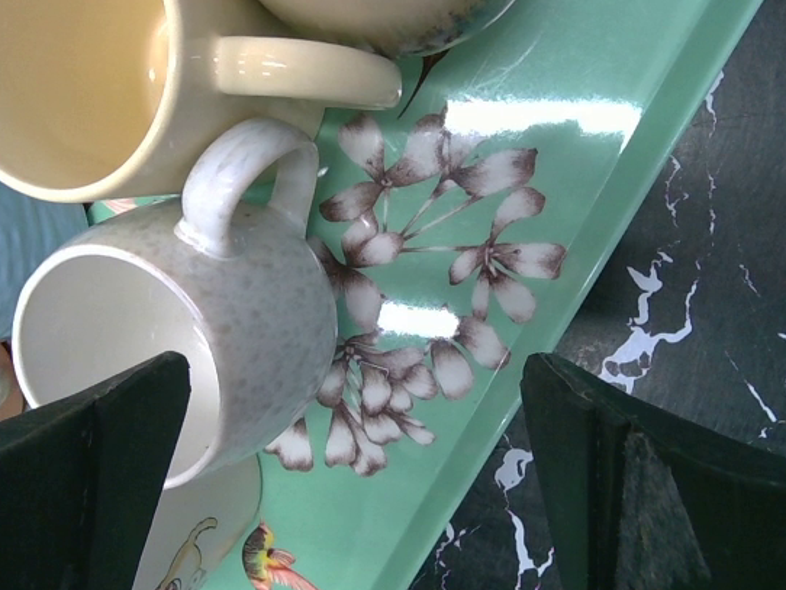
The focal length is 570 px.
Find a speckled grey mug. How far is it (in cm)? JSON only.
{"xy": [212, 277], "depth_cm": 16.1}
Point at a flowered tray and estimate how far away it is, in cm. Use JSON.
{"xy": [476, 205], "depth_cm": 21.5}
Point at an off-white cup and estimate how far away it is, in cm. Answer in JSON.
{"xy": [86, 67], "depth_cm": 19.8}
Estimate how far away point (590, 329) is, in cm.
21.9
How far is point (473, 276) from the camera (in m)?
0.222
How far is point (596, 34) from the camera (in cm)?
19.2
